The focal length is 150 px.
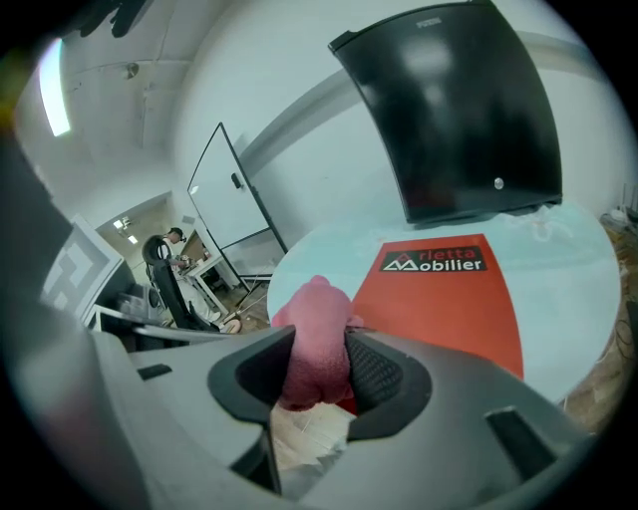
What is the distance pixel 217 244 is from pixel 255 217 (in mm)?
1032

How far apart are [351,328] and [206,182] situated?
1684mm

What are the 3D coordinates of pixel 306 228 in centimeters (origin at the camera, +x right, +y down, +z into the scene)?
(-11.1, -20.6, 127.4)

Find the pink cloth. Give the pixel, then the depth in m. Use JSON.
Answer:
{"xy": [313, 328], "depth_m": 0.097}

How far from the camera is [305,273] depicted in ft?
1.233

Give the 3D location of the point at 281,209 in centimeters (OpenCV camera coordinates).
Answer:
(-33.9, -38.4, 129.1)

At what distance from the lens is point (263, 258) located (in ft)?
5.975

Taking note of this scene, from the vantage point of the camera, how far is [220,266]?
245.4 centimetres

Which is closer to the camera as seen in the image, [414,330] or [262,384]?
[262,384]

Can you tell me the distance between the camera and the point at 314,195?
1074 millimetres

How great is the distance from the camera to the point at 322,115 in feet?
2.402

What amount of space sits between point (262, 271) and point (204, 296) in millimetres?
1215

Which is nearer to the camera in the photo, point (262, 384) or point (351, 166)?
point (262, 384)

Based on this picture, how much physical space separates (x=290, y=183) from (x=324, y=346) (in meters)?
1.203

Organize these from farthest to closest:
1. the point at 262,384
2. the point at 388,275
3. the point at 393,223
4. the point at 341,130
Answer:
the point at 341,130 → the point at 393,223 → the point at 388,275 → the point at 262,384

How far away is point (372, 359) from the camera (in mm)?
68

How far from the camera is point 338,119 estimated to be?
71.1cm

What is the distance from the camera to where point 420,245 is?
0.674 ft
